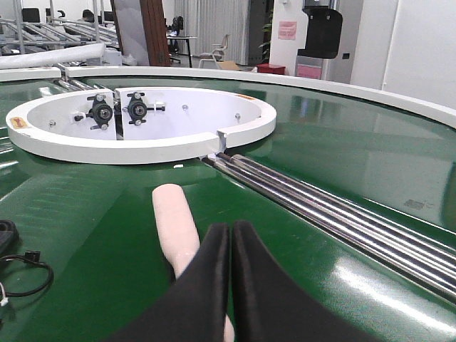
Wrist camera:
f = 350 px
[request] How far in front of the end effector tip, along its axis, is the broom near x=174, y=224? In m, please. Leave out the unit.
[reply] 0.208
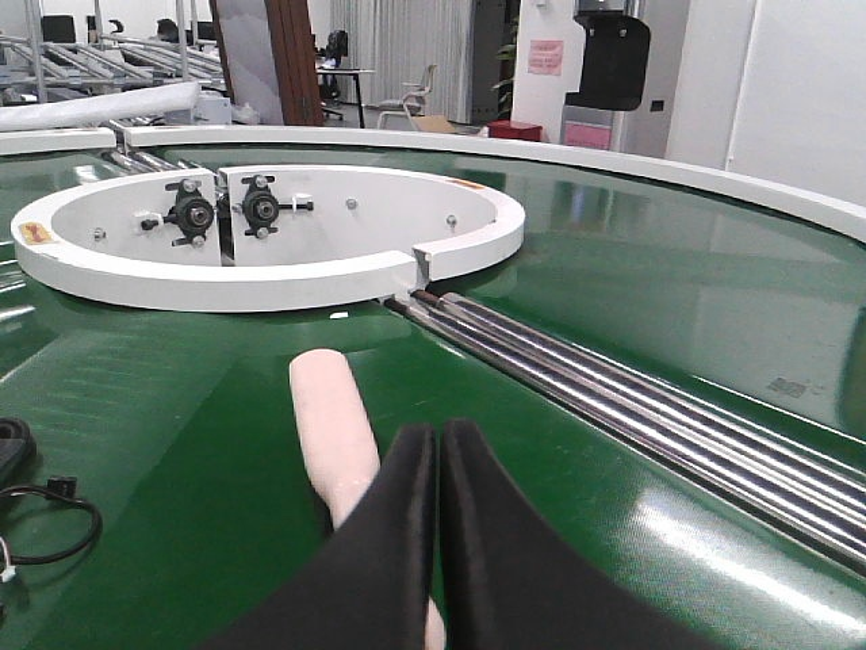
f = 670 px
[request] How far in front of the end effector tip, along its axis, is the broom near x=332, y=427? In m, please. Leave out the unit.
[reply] 0.208
